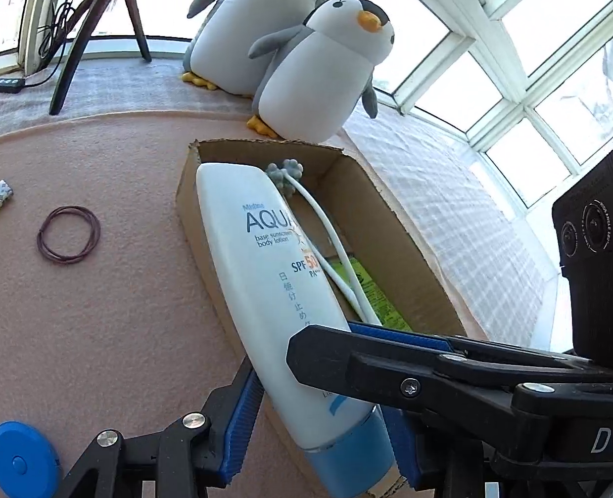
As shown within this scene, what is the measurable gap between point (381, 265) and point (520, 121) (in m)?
1.434

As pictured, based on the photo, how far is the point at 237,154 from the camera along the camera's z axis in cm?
23.1

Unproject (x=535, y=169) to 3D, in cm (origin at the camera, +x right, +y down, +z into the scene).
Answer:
(109.0, -42.3, 113.7)

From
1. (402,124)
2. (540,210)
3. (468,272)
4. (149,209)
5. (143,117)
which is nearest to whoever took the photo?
(149,209)

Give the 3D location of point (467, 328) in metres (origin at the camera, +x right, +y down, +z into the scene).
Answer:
(0.213, 0.101, 0.355)

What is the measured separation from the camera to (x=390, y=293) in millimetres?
285

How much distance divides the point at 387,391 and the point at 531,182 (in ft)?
5.182

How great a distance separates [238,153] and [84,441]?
22.9cm

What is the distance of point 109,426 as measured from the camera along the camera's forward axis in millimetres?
126

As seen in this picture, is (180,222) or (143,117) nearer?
(180,222)

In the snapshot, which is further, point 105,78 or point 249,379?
point 105,78

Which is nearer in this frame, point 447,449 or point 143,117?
point 447,449

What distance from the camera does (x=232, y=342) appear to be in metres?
0.194

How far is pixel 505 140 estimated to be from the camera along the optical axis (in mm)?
1218

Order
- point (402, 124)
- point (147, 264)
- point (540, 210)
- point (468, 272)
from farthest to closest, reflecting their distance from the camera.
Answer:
point (540, 210), point (402, 124), point (468, 272), point (147, 264)

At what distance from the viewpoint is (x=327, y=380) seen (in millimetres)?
84

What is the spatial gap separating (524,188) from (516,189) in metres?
0.042

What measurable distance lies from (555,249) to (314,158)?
1.414m

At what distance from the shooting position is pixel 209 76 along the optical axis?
0.368m

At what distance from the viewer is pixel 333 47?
0.929 feet

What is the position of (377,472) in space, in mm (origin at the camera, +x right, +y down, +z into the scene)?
(27, 86, 93)

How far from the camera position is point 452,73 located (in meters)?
0.834

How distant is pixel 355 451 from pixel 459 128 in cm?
148.1
